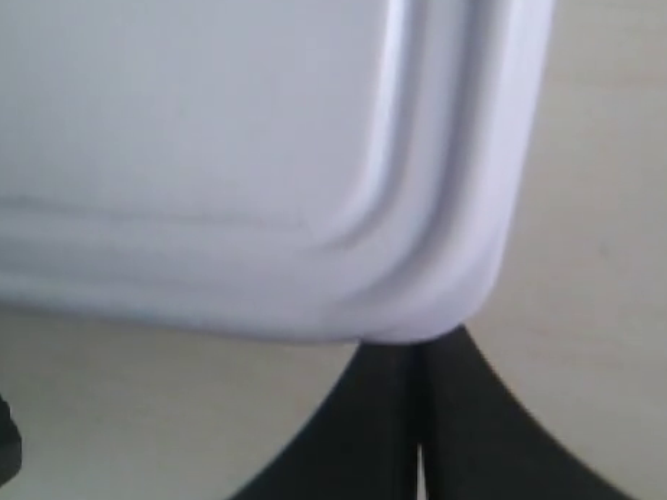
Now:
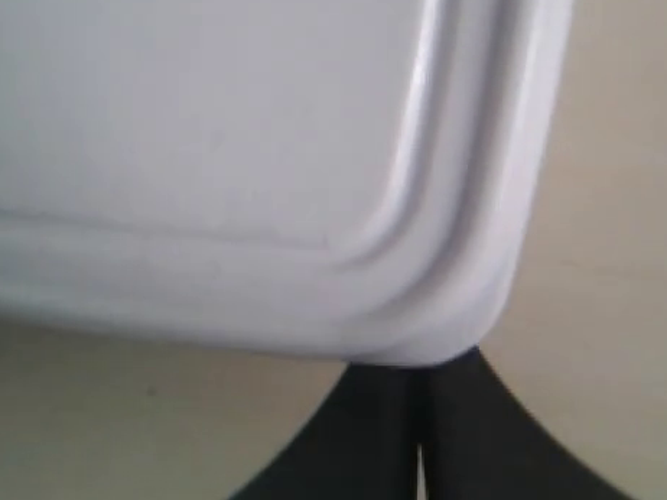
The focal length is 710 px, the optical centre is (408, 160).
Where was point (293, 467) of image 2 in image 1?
on the gripper
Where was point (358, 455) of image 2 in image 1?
on the gripper
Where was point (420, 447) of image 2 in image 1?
on the gripper
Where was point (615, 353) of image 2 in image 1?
out of view
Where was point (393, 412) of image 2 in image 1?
on the gripper
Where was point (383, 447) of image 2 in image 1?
on the gripper
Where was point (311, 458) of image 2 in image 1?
on the gripper
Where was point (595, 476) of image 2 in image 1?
on the gripper
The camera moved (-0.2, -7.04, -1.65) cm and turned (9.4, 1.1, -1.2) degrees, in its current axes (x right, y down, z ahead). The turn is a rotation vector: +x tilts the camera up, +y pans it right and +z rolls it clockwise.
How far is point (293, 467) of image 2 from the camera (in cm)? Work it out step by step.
Match in image 1: it moves with the camera, so can't triangulate
Depth ≈ 7.2 cm
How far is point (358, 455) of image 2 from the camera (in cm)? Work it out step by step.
Match in image 1: it moves with the camera, so can't triangulate
Depth ≈ 7.4 cm
